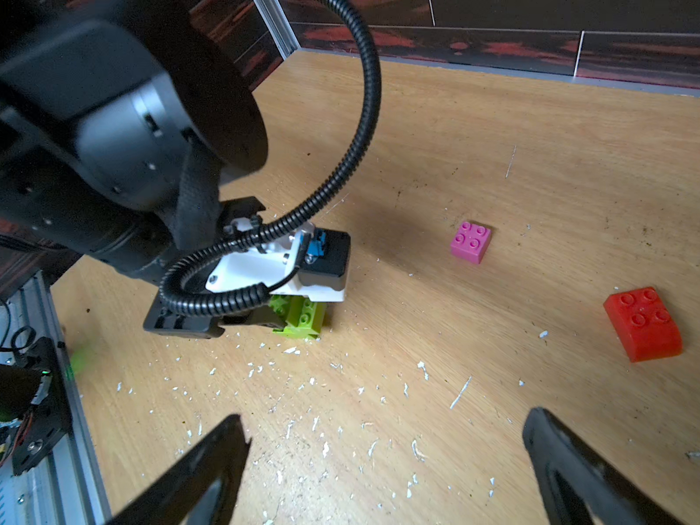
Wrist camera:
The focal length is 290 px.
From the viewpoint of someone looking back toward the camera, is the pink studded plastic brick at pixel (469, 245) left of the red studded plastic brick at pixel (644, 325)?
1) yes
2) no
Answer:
2) no
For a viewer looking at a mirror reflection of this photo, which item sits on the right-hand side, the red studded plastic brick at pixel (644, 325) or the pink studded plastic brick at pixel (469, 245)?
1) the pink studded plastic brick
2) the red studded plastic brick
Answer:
1) the pink studded plastic brick
